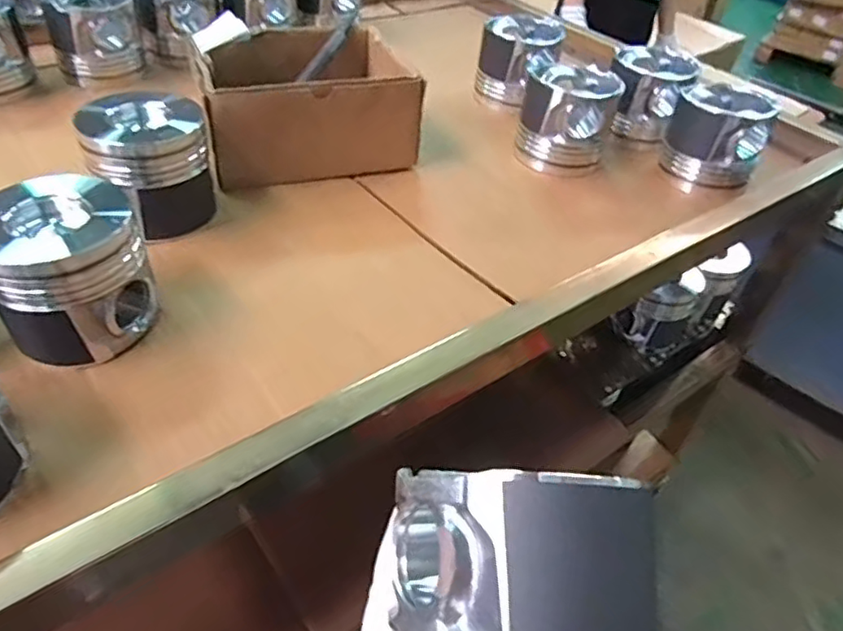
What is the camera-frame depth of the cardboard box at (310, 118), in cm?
62.0
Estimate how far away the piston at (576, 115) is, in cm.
65.2
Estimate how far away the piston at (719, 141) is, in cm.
64.2
